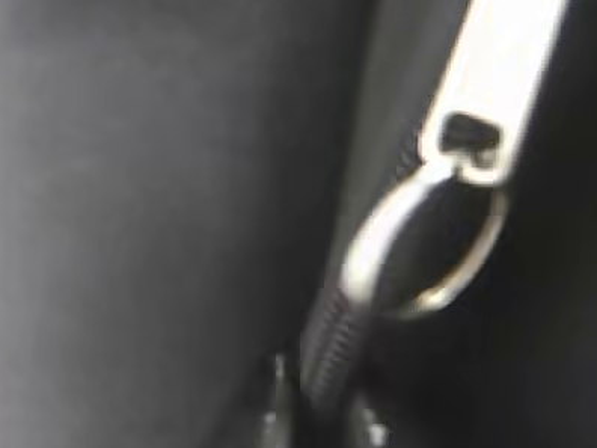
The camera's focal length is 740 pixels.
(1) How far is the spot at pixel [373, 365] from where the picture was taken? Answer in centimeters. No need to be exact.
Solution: About 12 cm.
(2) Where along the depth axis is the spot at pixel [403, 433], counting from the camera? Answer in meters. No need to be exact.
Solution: Close to 0.09 m.
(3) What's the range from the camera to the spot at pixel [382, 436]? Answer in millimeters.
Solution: 91 mm from the camera.
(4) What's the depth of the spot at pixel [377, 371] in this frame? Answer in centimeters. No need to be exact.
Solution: About 12 cm from the camera.
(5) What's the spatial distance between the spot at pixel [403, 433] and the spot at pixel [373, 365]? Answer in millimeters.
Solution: 24 mm
